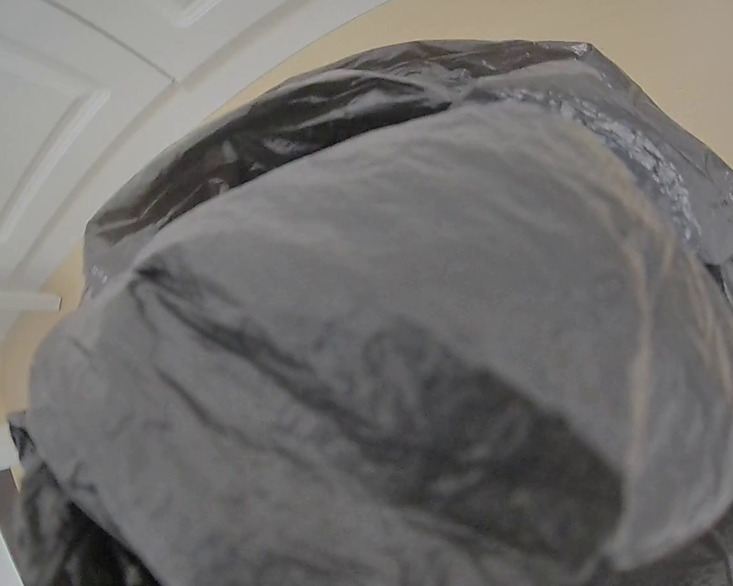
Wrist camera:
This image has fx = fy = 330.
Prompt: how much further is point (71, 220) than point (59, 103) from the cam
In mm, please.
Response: 153 mm

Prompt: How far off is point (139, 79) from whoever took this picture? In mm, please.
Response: 283 mm

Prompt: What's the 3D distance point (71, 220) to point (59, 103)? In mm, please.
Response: 226 mm

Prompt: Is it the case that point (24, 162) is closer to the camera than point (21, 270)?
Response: yes

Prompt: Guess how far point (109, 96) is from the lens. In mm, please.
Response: 276 mm

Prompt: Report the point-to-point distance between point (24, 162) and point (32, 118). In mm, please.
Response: 69 mm

